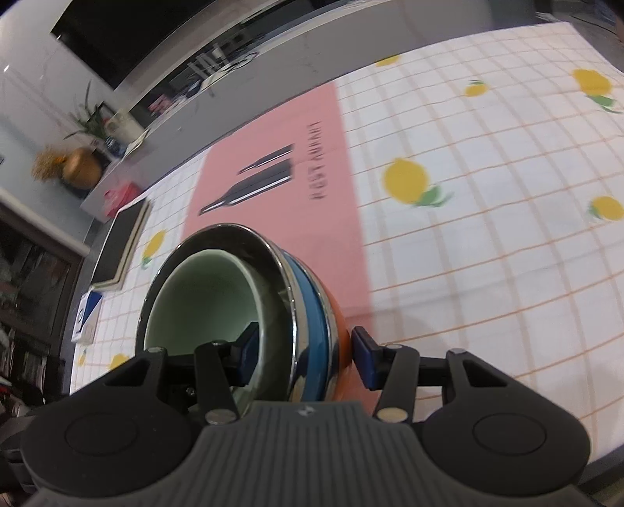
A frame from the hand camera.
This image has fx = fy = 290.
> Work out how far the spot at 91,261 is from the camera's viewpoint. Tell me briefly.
The distance between the lens and the spot at 91,261 is 1.938 m.
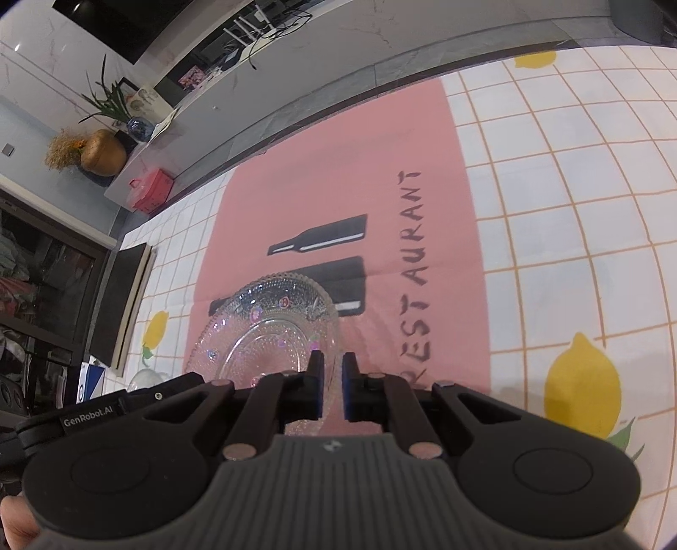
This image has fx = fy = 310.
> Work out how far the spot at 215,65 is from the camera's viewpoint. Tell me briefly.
The distance between the lens and the spot at 215,65 is 1.248 m.
